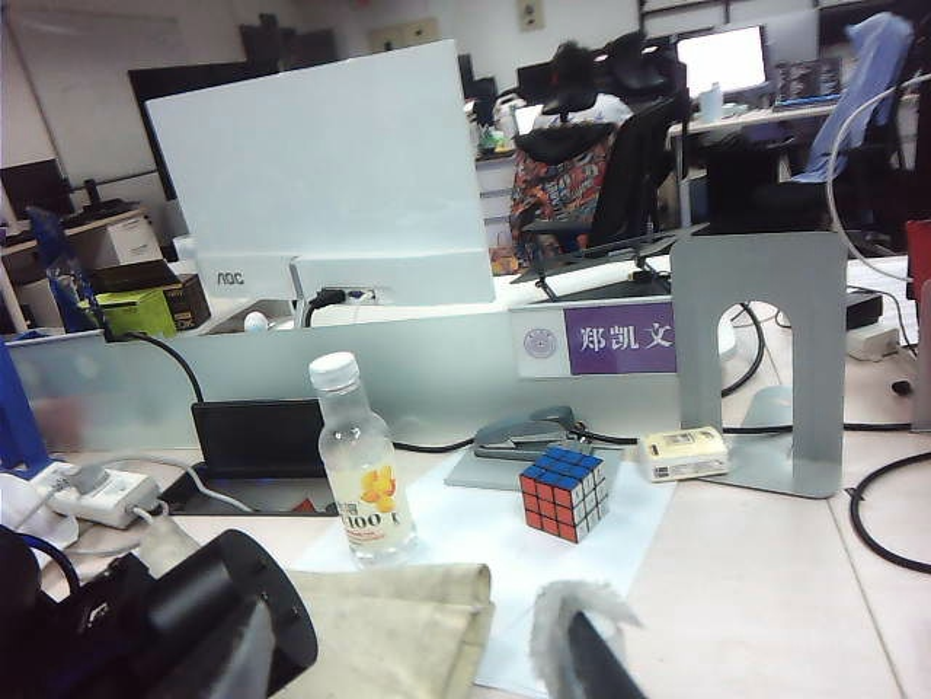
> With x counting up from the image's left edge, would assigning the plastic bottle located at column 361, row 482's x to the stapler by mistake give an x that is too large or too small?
too small
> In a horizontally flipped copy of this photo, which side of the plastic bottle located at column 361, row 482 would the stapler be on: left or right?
left
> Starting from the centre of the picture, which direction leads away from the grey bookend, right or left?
left
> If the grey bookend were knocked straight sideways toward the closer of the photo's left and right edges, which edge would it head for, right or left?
right
